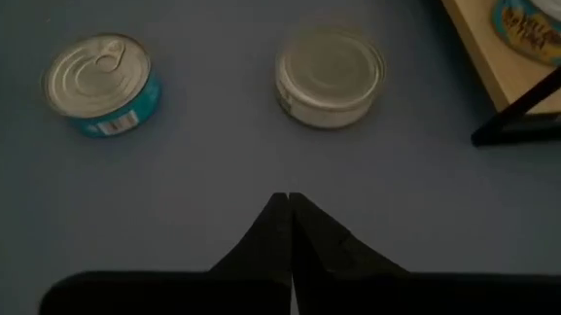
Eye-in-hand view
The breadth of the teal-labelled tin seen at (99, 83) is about 8 centimeters.
